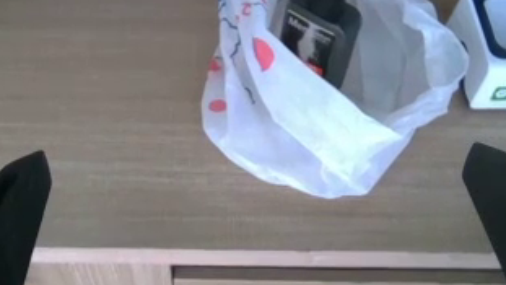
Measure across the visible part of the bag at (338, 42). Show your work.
Physical size ≈ 21.2 cm
Edge pixels: (220, 27), (466, 60)
Size in the image = √((466 - 220)² + (60 - 27)²) = 248 px
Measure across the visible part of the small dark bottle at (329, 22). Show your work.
Physical size ≈ 6.2 cm
Edge pixels: (286, 11), (358, 30)
Size in the image = √((358 - 286)² + (30 - 11)²) = 74 px
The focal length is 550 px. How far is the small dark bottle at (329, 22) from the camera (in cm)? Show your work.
Depth = focal length × physical size / size in the image = 550 × 6.2 / 74 = 46.1 cm
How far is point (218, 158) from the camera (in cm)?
47.5
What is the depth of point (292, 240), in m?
0.431
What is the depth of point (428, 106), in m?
0.430
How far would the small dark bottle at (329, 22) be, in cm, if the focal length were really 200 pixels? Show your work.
Depth = focal length × physical size / size in the image = 200 × 6.2 / 74 = 16.8 cm
